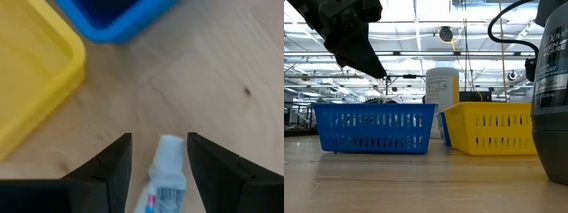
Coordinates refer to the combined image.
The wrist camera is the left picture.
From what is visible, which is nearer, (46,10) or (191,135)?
(46,10)

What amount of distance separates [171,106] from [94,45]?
66 millimetres

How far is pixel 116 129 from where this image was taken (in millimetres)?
128

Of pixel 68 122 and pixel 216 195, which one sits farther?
pixel 68 122

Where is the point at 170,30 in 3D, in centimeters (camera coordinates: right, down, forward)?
(1.9, -5.1, 12.8)

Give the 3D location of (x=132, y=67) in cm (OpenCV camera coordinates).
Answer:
(-0.7, -2.6, 12.8)

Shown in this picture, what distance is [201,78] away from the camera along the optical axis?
0.13 m

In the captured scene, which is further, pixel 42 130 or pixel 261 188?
pixel 42 130

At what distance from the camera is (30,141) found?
0.420ft

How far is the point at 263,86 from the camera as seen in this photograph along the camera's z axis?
0.422ft

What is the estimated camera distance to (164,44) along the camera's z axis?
0.13 meters

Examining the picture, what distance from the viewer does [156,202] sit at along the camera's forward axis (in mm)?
113

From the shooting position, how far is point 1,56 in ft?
0.42

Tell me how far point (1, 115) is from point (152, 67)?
10.7 cm

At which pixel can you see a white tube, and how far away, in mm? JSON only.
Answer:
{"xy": [166, 163], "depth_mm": 117}

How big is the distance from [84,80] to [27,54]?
42mm

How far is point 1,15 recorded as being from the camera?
127 millimetres

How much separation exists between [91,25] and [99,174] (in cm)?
5.4
